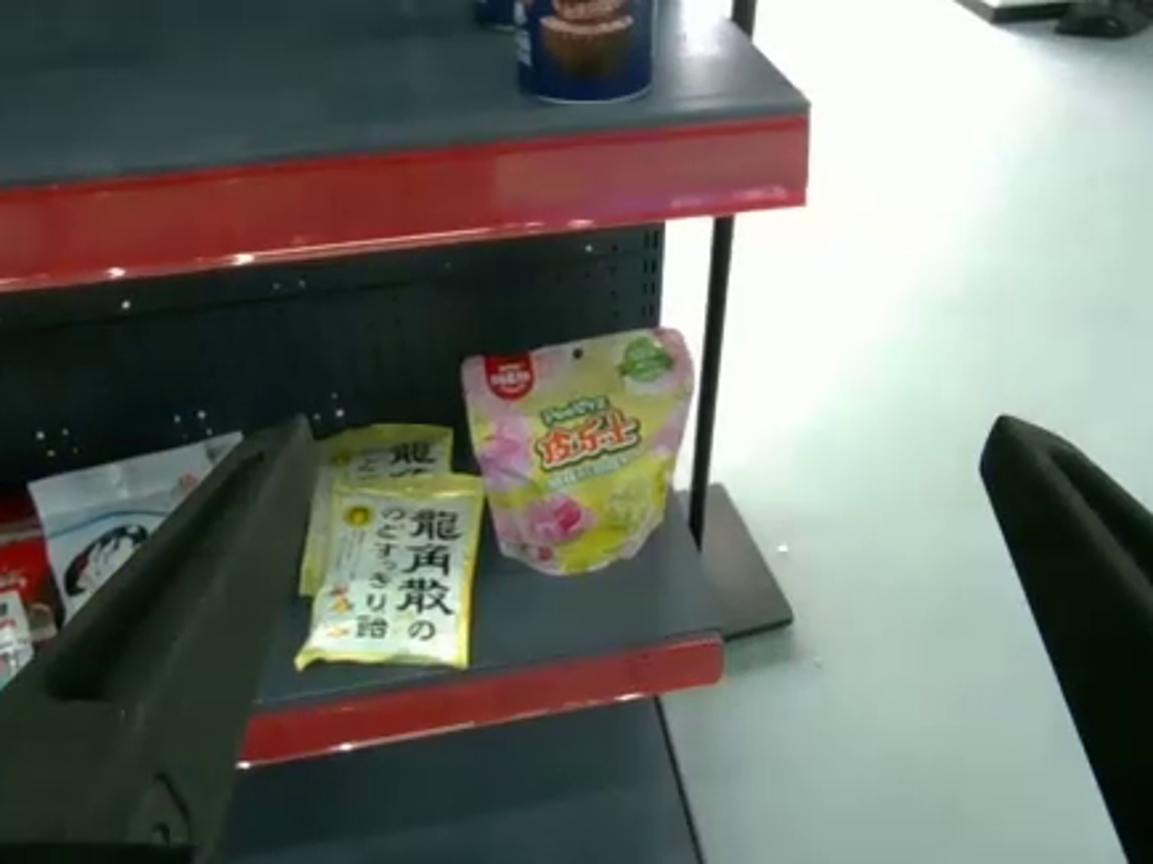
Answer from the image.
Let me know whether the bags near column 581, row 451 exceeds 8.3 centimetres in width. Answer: yep
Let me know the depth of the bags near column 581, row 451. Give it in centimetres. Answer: approximately 67.5 centimetres
